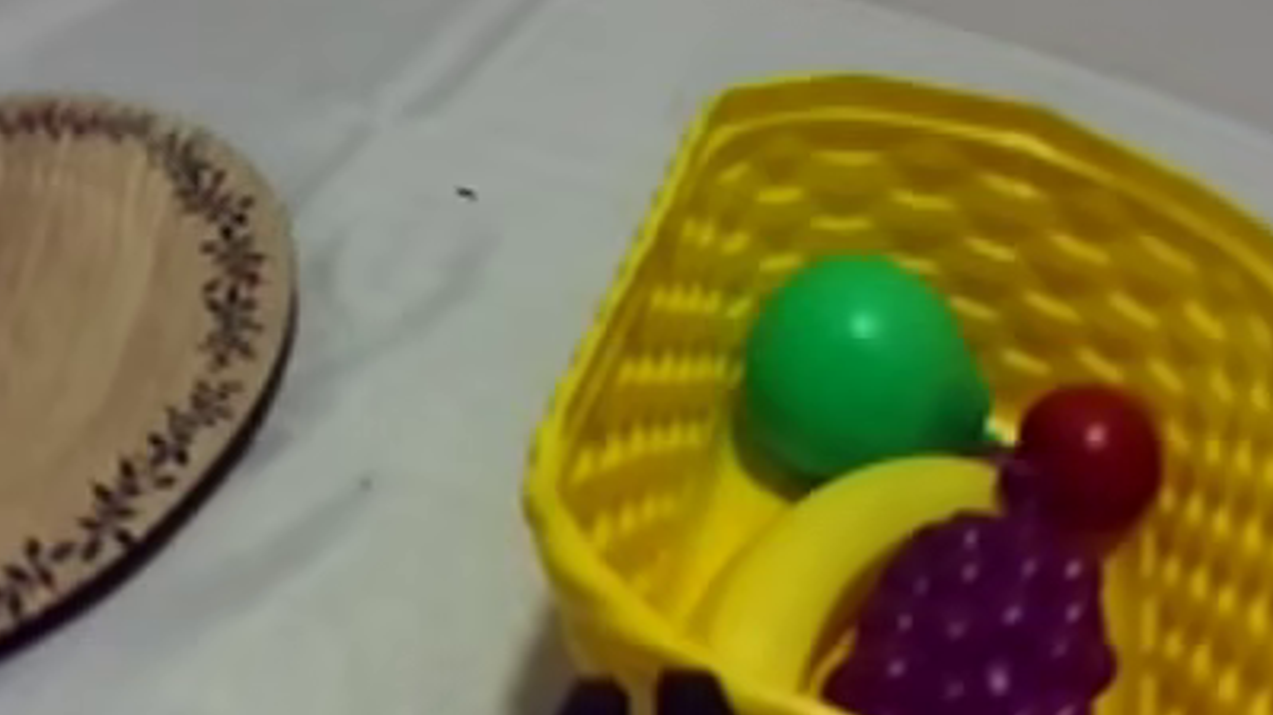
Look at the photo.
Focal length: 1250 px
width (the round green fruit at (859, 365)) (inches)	2.6
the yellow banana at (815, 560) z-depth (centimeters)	31.4
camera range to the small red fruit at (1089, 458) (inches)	13.9
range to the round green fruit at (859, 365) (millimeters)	343
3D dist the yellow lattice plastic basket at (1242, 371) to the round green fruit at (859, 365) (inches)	4.5
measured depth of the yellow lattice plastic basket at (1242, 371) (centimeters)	34.0
